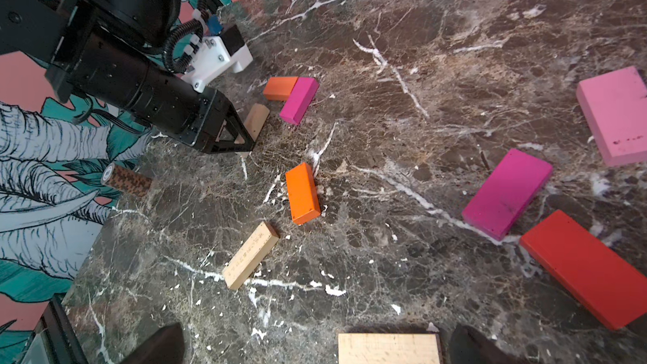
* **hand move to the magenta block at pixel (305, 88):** Left 14 millimetres, up 30 millimetres and forward 317 millimetres.
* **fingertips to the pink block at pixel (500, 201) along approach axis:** 110 millimetres.
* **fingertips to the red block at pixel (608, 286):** 177 millimetres.
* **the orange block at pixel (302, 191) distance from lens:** 300 millimetres.
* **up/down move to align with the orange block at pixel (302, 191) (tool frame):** Down 55 millimetres.
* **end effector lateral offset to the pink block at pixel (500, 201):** Right 134 millimetres.
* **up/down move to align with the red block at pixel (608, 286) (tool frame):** Down 30 millimetres.
